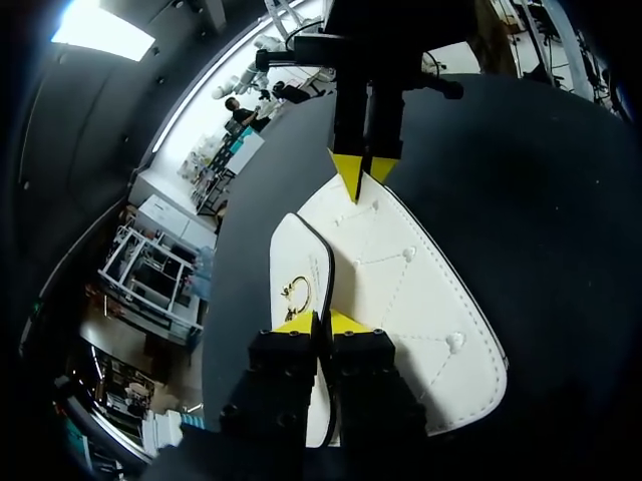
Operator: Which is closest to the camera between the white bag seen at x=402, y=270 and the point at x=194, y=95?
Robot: the white bag seen at x=402, y=270
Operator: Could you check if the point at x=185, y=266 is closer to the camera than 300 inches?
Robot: yes
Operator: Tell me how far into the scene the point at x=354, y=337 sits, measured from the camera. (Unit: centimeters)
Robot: roughly 8.4 centimeters
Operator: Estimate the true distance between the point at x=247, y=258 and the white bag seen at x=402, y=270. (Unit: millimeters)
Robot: roughly 353 millimeters
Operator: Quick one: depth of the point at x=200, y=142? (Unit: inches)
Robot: roughly 171.0 inches
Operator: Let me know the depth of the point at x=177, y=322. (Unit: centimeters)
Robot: roughly 249.9 centimeters
